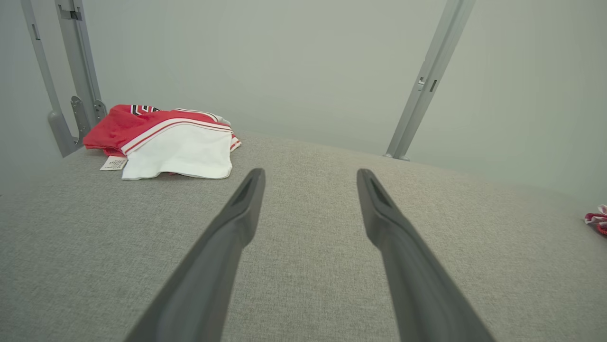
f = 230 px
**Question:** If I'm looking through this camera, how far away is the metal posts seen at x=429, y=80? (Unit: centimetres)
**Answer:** Somewhere near 68.0 centimetres.

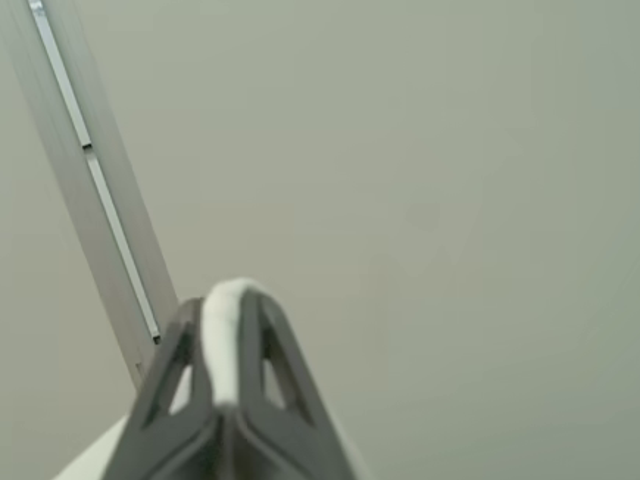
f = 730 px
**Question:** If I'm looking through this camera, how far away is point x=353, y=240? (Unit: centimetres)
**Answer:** Somewhere near 80.3 centimetres.

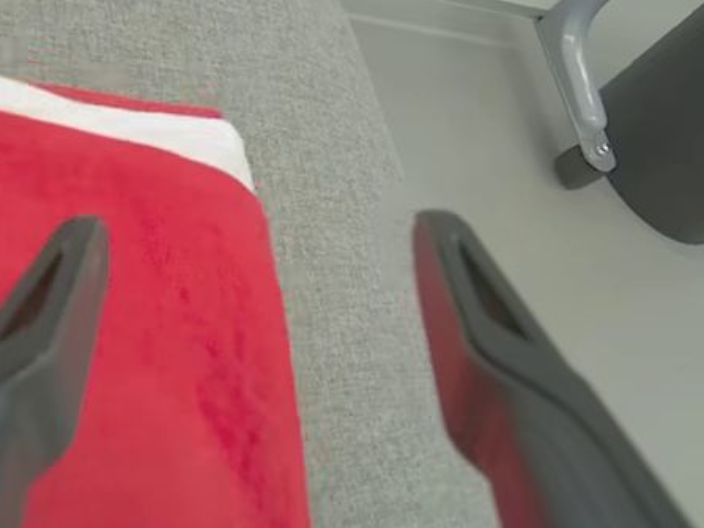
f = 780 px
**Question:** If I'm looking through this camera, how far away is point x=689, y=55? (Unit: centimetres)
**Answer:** Somewhere near 87.4 centimetres.

